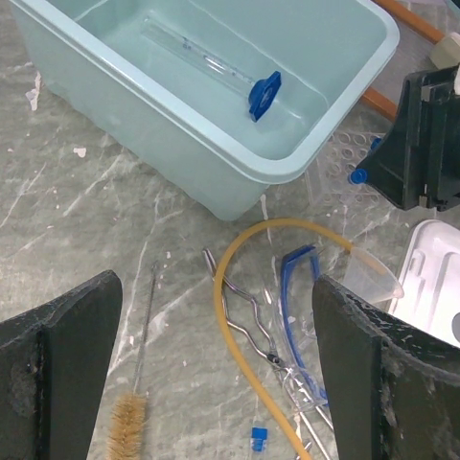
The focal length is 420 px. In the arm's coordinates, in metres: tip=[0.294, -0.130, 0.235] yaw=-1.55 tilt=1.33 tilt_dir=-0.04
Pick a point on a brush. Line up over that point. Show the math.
Brush: at (125, 438)
Spot straight below the gripper: (164, 362)
Offset right in the picture ≈ -0.026 m
Offset up in the picture ≈ -0.057 m
Picture right, in the arm's axes = (cos(yaw), sin(yaw)) = (cos(-1.55), sin(-1.55)) = (0.021, -1.000)
Picture up, in the arm's axes = (-sin(yaw), cos(yaw)) = (1.000, 0.021)
Move = offset right * picture right + offset up * picture up = -0.026 * (0.021, -1.000) + (-0.057) * (1.000, 0.021) = (-0.058, 0.025) m
Target = tip + move = (0.294, -0.130) + (-0.058, 0.025) = (0.236, -0.105) m
Length of the move = sqrt((-0.058)^2 + 0.025^2) = 0.063 m
Already lined up (within 0.02 m)? 0.063 >= 0.02, so no
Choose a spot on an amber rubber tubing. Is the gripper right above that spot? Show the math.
Amber rubber tubing: at (277, 222)
Spot straight below the gripper: (164, 362)
Offset right in the picture ≈ 0.101 m
Offset up in the picture ≈ 0.137 m
Picture right, in the arm's axes = (cos(yaw), sin(yaw)) = (cos(-1.55), sin(-1.55)) = (0.021, -1.000)
Picture up, in the arm's axes = (-sin(yaw), cos(yaw)) = (1.000, 0.021)
Move = offset right * picture right + offset up * picture up = 0.101 * (0.021, -1.000) + 0.137 * (1.000, 0.021) = (0.139, -0.098) m
Target = tip + move = (0.294, -0.130) + (0.139, -0.098) = (0.433, -0.228) m
Length of the move = sqrt(0.139^2 + (-0.098)^2) = 0.170 m
Lined up (within 0.02 m)? 0.170 >= 0.02, so no
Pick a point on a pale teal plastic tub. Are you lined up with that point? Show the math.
Pale teal plastic tub: at (172, 115)
Spot straight below the gripper: (164, 362)
Offset right in the picture ≈ -0.017 m
Offset up in the picture ≈ 0.136 m
Picture right, in the arm's axes = (cos(yaw), sin(yaw)) = (cos(-1.55), sin(-1.55)) = (0.021, -1.000)
Picture up, in the arm's axes = (-sin(yaw), cos(yaw)) = (1.000, 0.021)
Move = offset right * picture right + offset up * picture up = -0.017 * (0.021, -1.000) + 0.136 * (1.000, 0.021) = (0.136, 0.020) m
Target = tip + move = (0.294, -0.130) + (0.136, 0.020) = (0.430, -0.110) m
Length of the move = sqrt(0.136^2 + 0.020^2) = 0.137 m
Lined up (within 0.02 m)? 0.137 >= 0.02, so no
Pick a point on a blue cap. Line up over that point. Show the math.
Blue cap: at (265, 86)
Spot straight below the gripper: (164, 362)
Offset right in the picture ≈ 0.079 m
Offset up in the picture ≈ 0.268 m
Picture right, in the arm's axes = (cos(yaw), sin(yaw)) = (cos(-1.55), sin(-1.55)) = (0.021, -1.000)
Picture up, in the arm's axes = (-sin(yaw), cos(yaw)) = (1.000, 0.021)
Move = offset right * picture right + offset up * picture up = 0.079 * (0.021, -1.000) + 0.268 * (1.000, 0.021) = (0.270, -0.073) m
Target = tip + move = (0.294, -0.130) + (0.270, -0.073) = (0.564, -0.203) m
Length of the move = sqrt(0.270^2 + (-0.073)^2) = 0.280 m
Already lined up (within 0.02 m)? 0.280 >= 0.02, so no
